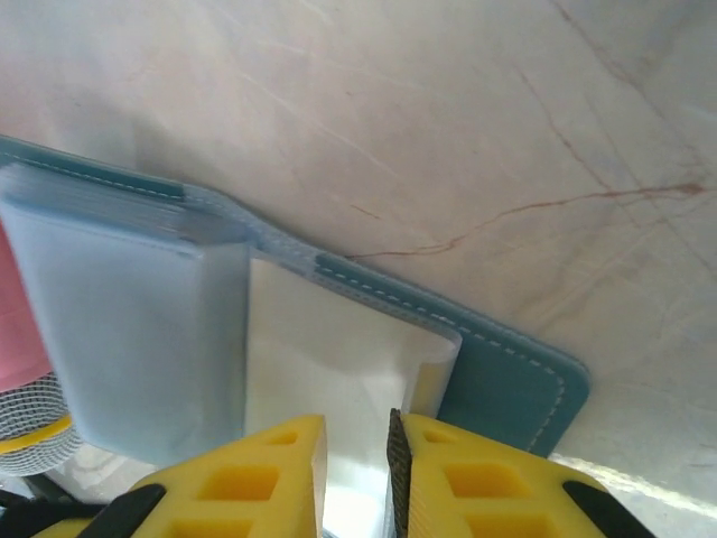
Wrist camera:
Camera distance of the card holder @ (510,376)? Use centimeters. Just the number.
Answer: 8.5
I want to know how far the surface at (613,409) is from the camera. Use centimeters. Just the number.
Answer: 7.8
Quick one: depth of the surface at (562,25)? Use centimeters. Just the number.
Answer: 5.8
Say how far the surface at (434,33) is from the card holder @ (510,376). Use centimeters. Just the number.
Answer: 6.2
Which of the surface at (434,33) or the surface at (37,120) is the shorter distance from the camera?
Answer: surface at (434,33)
